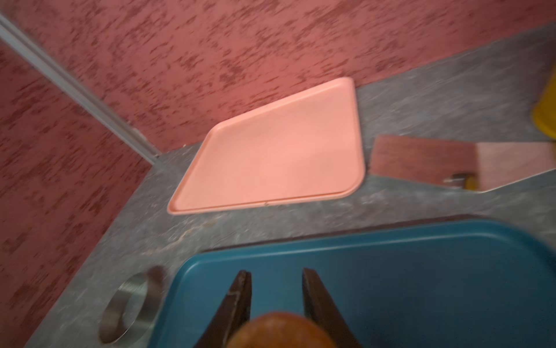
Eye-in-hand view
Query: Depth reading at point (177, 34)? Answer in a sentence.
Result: The z-distance from the camera to point (177, 34) is 396mm.
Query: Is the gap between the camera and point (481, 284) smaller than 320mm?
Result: yes
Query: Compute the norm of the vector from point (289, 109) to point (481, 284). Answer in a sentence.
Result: Taking depth into account, point (289, 109) and point (481, 284) are 375mm apart.
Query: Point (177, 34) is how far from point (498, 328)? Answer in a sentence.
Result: In the real scene, point (498, 328) and point (177, 34) are separated by 564mm, point to point.
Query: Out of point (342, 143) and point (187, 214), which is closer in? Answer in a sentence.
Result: Looking at point (342, 143) and point (187, 214), the camera sits closer to point (342, 143).
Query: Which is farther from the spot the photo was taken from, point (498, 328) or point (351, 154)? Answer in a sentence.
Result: Looking at point (498, 328) and point (351, 154), the one further back is point (351, 154).
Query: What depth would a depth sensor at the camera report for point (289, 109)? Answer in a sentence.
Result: The distance from the camera to point (289, 109) comes out to 434mm.
